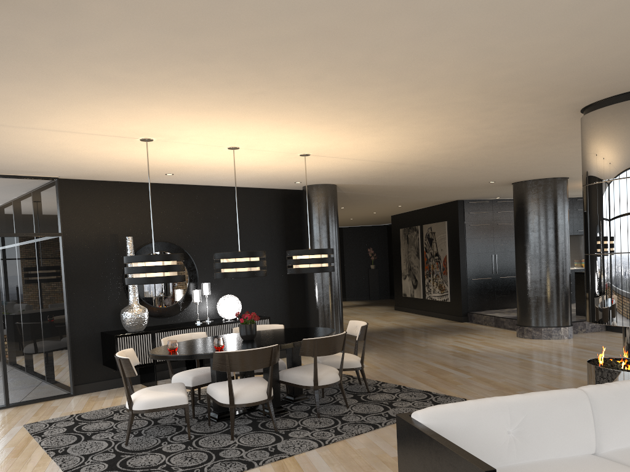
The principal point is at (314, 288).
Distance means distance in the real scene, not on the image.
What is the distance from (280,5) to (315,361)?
343cm

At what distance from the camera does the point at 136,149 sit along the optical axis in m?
5.34

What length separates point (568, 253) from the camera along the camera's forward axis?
30.2ft

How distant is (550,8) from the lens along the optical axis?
8.83 ft

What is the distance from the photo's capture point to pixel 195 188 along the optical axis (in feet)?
25.8

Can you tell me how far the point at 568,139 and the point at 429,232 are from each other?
7425 millimetres

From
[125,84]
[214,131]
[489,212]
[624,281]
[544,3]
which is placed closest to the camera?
[544,3]

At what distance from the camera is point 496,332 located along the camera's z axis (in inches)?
408

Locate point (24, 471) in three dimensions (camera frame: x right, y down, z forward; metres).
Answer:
(-2.31, 1.45, 4.31)

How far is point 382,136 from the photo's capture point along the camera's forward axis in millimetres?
5350

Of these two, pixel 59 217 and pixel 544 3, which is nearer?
pixel 544 3

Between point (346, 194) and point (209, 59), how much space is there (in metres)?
6.97

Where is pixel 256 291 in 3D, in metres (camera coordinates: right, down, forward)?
(-0.92, 0.06, 8.49)

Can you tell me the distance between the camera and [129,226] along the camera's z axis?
23.9 feet

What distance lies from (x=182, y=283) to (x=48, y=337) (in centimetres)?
186

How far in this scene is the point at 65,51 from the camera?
2.91 meters

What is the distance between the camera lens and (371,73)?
3498 millimetres

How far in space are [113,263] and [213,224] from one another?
1579mm

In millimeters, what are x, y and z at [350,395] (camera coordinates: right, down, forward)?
(397, 1208, 6096)

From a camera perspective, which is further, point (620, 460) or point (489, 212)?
point (489, 212)

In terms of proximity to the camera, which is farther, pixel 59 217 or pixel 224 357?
pixel 59 217

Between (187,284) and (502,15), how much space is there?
19.3ft

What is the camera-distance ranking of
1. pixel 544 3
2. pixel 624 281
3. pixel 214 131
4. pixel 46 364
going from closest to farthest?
pixel 544 3 < pixel 624 281 < pixel 214 131 < pixel 46 364
